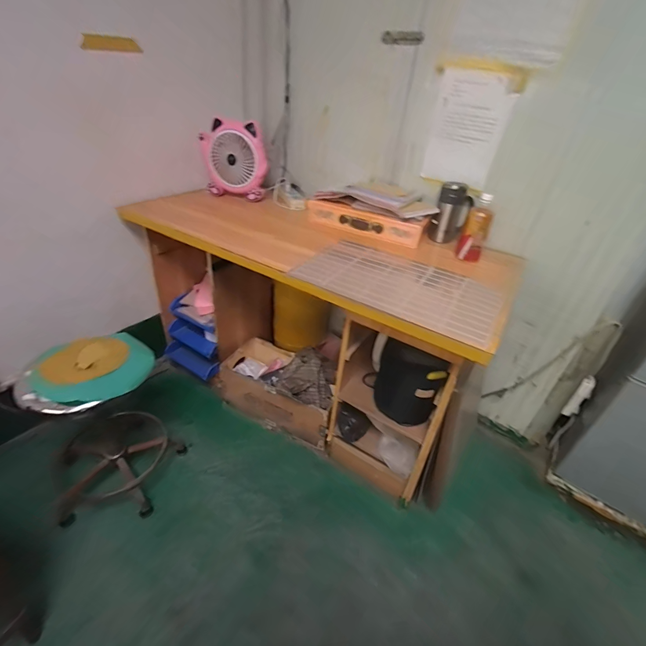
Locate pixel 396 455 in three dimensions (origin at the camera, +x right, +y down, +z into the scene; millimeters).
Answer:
(227, 412, 1074)

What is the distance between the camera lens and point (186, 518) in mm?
1004

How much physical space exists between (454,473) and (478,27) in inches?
49.57

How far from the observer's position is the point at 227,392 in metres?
1.279

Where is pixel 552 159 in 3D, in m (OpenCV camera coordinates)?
(0.627, -0.446, 0.946)

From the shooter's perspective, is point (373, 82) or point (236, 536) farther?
point (373, 82)

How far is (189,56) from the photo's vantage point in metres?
1.174

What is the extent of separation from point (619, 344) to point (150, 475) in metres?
1.535

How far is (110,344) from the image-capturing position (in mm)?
918

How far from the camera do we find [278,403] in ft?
3.955

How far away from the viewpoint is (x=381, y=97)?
1.105 meters

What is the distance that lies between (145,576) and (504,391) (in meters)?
1.226

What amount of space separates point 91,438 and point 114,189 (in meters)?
0.844

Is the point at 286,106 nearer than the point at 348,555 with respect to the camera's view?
No

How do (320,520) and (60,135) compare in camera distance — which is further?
(320,520)

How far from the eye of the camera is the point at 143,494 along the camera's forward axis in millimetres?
999

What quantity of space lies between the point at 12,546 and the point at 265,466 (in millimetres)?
648

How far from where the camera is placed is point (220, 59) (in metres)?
1.281

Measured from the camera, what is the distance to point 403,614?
0.859m

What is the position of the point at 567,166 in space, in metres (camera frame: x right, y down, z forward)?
(0.657, -0.422, 0.932)

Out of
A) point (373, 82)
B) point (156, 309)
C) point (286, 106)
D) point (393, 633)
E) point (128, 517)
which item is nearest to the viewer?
point (393, 633)

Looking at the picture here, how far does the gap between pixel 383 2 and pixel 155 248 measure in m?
1.015

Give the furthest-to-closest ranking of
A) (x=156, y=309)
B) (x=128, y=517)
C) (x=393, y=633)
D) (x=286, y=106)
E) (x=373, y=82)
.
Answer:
(x=156, y=309)
(x=286, y=106)
(x=373, y=82)
(x=128, y=517)
(x=393, y=633)
